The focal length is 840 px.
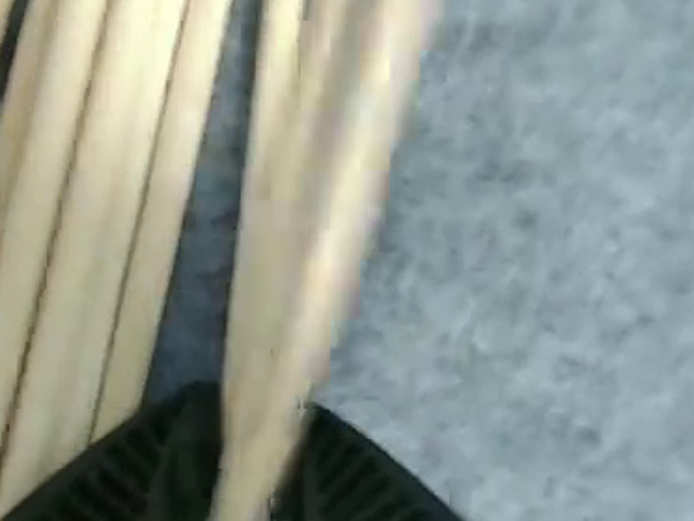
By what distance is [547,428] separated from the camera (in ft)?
0.415

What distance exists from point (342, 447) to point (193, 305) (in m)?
0.030

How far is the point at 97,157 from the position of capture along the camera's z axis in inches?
4.47

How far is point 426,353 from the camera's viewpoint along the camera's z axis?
0.404 feet

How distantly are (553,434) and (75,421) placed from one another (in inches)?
2.72

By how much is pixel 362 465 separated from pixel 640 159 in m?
0.060

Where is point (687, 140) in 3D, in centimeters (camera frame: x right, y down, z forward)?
(4.9, -1.7, 12.6)

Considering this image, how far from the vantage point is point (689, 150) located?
12.7 centimetres

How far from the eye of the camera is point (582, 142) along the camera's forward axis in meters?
0.124

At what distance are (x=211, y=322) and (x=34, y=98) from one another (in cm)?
3.9

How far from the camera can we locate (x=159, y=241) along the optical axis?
0.117 metres

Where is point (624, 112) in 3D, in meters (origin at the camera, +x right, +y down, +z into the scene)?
(0.040, -0.021, 0.125)

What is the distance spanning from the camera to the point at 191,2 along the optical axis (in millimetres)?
115

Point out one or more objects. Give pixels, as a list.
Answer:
- held sticks (318, 211)

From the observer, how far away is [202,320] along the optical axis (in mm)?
119
